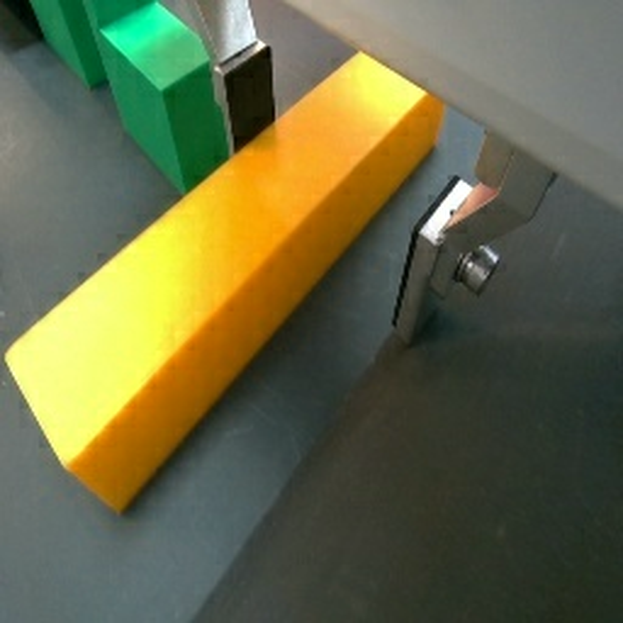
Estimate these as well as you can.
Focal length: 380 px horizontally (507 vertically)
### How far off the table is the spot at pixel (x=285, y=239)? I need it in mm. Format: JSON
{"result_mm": 36}

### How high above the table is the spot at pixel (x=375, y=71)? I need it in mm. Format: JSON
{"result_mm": 36}

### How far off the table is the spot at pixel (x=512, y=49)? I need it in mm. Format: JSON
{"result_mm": 107}

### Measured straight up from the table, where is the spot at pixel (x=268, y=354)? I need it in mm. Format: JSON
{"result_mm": 0}

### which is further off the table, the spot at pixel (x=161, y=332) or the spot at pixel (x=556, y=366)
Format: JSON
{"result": "spot at pixel (x=556, y=366)"}

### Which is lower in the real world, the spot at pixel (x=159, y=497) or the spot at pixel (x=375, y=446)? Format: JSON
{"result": "spot at pixel (x=159, y=497)"}

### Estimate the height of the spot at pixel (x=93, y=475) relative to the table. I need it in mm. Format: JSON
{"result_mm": 26}

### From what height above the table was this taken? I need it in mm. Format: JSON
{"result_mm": 134}

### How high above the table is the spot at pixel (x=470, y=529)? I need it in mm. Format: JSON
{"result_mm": 56}

